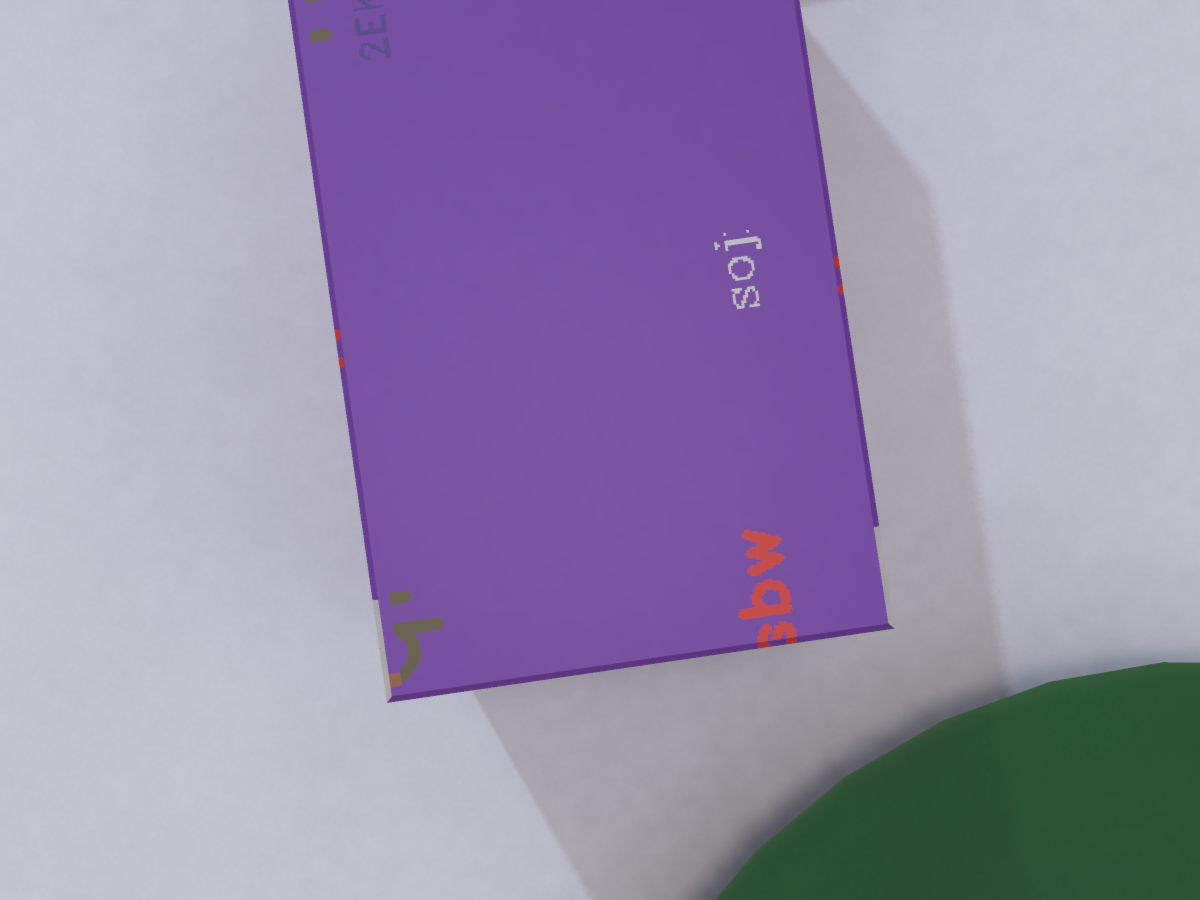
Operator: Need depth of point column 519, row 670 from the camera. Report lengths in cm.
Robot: ~20.1 centimeters
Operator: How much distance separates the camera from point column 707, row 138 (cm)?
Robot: ~20.3 centimeters
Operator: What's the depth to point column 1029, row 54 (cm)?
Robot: ~28.5 centimeters
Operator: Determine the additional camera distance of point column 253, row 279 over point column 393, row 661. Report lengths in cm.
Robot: ~8.3 centimeters
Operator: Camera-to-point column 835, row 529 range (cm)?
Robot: ~20.1 centimeters
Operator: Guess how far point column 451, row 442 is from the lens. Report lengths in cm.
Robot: ~20.2 centimeters
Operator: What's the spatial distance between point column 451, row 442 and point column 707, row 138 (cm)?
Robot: ~4.8 centimeters
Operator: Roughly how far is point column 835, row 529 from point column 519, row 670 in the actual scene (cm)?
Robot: ~4.2 centimeters
